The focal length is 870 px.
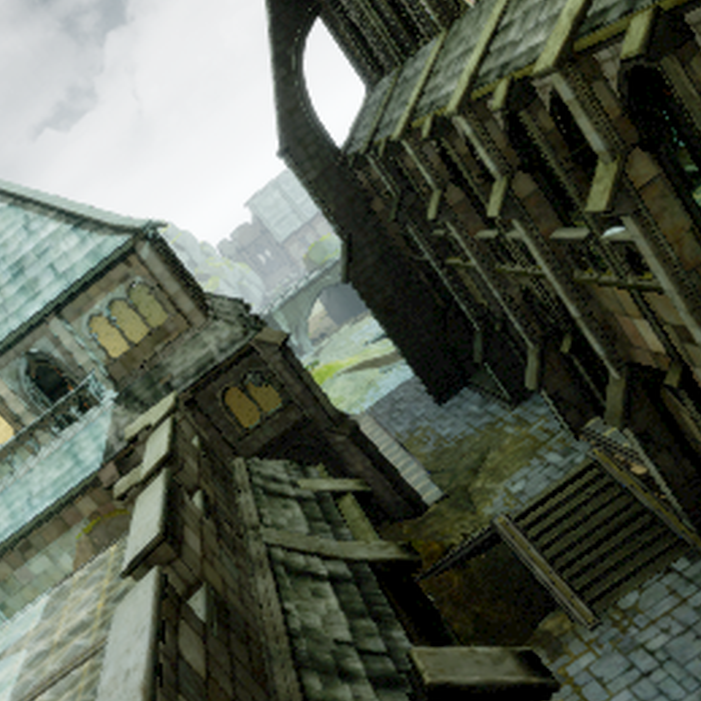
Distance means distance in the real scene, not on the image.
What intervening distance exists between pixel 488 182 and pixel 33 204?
17535mm

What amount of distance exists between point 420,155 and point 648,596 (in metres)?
15.1

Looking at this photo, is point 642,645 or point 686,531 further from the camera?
point 686,531

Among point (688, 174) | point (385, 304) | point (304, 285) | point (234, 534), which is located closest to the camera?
point (234, 534)

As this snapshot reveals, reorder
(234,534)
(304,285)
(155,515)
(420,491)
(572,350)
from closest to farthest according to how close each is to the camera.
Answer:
(155,515) < (234,534) < (572,350) < (420,491) < (304,285)

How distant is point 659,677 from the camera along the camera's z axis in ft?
73.4

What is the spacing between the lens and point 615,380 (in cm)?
2528

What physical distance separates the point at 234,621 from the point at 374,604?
10.3ft

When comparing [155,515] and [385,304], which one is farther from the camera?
[385,304]

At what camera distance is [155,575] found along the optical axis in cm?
799

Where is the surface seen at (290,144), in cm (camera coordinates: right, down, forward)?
(-295, -896, 3992)

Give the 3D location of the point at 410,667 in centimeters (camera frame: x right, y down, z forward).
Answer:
(67, 385, 1026)

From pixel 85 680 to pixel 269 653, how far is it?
4.00 m

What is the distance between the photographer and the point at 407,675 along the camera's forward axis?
10050 mm

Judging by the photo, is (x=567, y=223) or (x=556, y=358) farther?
(x=556, y=358)

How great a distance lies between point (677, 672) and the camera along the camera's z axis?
22.2 m

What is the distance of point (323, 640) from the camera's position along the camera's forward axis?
34.2 feet

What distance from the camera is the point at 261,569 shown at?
12117mm

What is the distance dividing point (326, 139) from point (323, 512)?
27139 millimetres

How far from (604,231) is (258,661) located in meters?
14.9

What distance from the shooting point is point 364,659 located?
10241 millimetres

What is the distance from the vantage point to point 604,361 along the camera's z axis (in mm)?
25162

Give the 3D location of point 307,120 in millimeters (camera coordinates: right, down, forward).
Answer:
(-2225, -9991, 39937)
